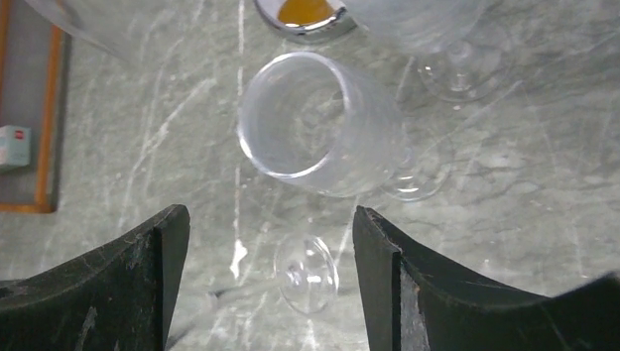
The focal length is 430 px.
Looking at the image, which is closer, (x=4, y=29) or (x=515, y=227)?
(x=515, y=227)

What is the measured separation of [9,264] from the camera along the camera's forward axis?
2.110 feet

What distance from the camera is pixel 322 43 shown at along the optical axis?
15.49 inches

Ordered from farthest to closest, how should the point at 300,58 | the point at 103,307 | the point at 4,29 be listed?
the point at 4,29 > the point at 300,58 > the point at 103,307

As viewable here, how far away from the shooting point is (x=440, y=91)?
0.338 meters

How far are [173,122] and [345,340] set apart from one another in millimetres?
298

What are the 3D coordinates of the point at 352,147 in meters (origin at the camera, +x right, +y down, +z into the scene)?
(0.018, -0.012, 0.190)

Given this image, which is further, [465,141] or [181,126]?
[181,126]

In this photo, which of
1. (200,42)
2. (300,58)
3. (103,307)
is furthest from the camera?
(200,42)

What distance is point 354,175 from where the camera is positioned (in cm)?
21.0

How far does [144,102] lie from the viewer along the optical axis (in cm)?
51.0

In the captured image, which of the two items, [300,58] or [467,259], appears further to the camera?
[467,259]

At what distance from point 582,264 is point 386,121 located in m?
0.175

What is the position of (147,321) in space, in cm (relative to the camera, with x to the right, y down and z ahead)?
(-4.1, 3.6, 10.6)

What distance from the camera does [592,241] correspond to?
0.932ft

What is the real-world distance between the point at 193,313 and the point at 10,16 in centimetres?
60.5

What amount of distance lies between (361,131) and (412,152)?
0.166 m

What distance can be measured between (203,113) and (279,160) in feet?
0.937

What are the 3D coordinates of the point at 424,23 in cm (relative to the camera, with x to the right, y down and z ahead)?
(5.1, -6.8, 19.3)

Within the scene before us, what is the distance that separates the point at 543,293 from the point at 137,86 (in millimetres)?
472

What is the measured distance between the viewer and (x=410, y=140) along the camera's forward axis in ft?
1.139

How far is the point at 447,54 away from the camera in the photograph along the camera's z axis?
13.24 inches

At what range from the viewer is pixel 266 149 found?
0.665ft
